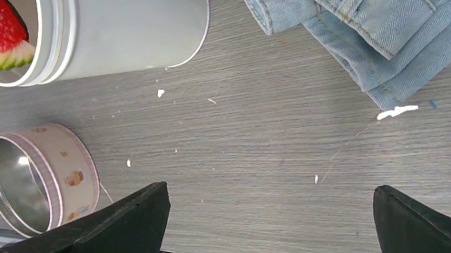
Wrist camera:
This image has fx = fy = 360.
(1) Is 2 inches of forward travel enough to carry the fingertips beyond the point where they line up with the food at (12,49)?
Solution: No
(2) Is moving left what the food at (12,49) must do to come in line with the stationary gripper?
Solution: No
